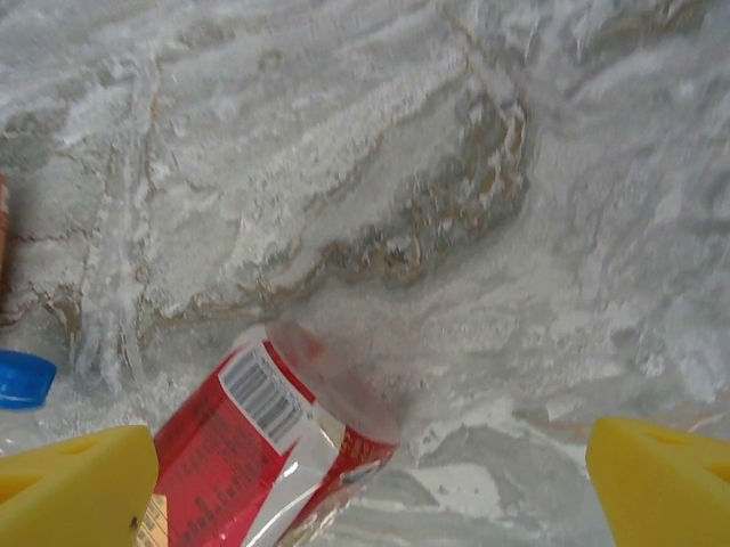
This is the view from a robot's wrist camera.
The gripper lines up with the red-labelled bottle by moving to the left.
If the robot picked up the blue cap at x=23, y=378, it would carry it to the red-labelled bottle by moving it to the right in the frame.
the blue cap at x=23, y=378 is the destination; in depth from the camera, the red-labelled bottle goes farther
